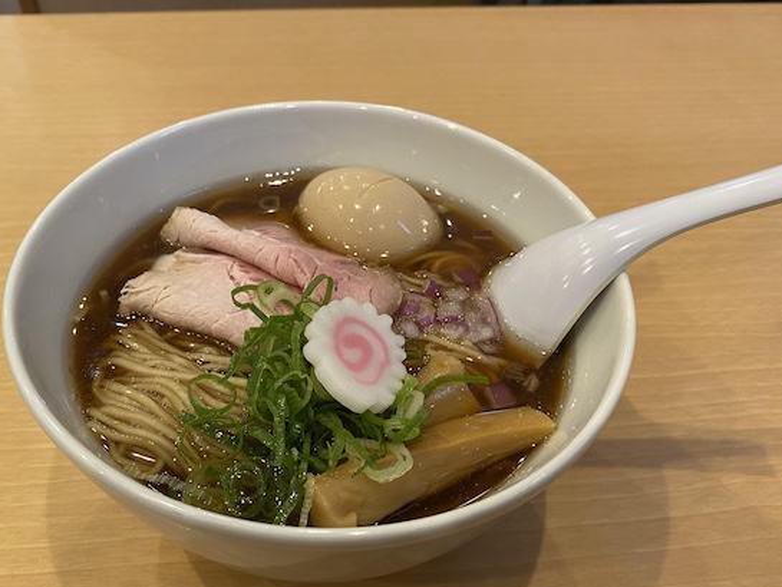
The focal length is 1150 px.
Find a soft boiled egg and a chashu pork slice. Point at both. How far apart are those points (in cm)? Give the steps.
Soft boiled egg: at (368, 215), depth ~ 40.2 cm
Chashu pork slice: at (284, 256), depth ~ 38.4 cm
Offset in the image plane ~ 3.2 cm
Depth offset = 40.2 - 38.4 = 1.8 cm
Straight-line distance = sqrt(offset in the image plane**2 + depth offset**2) = sqrt(3.2**2 + 1.8**2) = 3.7 cm
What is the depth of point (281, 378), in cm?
31.4
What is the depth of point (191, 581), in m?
0.332
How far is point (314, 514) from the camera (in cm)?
30.1
